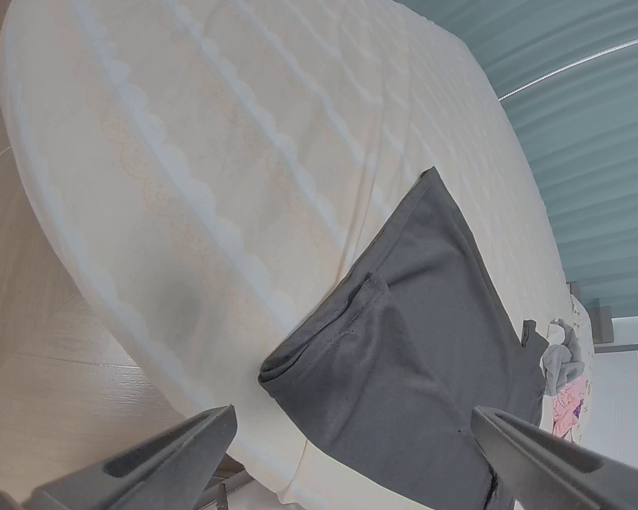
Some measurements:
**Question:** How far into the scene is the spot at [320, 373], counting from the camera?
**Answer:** Maybe 15.5 cm.

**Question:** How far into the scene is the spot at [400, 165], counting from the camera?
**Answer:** Maybe 28.1 cm.

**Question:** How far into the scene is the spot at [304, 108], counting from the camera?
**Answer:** Maybe 22.0 cm.

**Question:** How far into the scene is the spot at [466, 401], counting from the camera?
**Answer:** Maybe 25.1 cm.

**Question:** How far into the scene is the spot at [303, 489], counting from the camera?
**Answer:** Maybe 15.0 cm.

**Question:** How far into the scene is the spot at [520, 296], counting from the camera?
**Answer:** Maybe 44.9 cm.

